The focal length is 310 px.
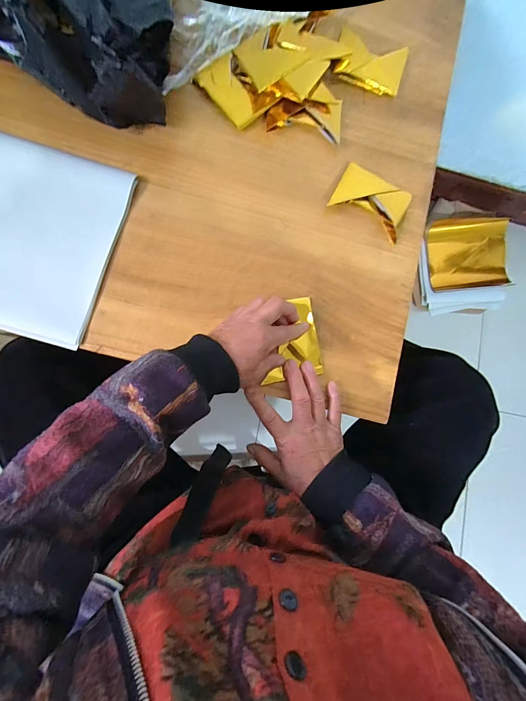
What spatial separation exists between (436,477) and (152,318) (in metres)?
0.423

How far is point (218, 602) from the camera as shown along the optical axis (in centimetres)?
18.6

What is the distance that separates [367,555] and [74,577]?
237 millimetres

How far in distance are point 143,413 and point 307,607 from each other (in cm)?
17.4

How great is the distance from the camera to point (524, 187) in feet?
2.680

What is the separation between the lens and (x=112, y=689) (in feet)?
0.483

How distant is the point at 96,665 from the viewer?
0.515 feet

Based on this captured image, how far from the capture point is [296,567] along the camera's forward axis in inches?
8.70

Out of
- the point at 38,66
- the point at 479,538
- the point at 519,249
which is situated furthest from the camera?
the point at 479,538

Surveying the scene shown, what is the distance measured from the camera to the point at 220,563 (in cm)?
21.5

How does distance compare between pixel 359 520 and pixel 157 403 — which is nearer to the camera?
pixel 157 403

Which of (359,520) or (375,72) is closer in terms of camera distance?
(359,520)

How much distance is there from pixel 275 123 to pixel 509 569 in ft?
6.416

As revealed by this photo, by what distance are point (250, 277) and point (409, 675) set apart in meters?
0.354

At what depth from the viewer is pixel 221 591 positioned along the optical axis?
0.192 metres

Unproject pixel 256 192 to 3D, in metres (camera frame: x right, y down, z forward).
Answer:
(-0.009, -0.203, 0.403)

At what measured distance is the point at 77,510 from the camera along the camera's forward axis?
8.54 inches

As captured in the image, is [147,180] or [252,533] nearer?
[252,533]

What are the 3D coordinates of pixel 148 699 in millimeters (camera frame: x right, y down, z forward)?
(-52, 159, 143)

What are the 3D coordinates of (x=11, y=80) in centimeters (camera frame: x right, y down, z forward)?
(-30.3, -32.6, 37.9)

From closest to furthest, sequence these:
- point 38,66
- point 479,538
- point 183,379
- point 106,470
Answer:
point 106,470 < point 183,379 < point 38,66 < point 479,538

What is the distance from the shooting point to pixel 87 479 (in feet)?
0.733

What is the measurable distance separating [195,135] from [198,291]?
203 millimetres
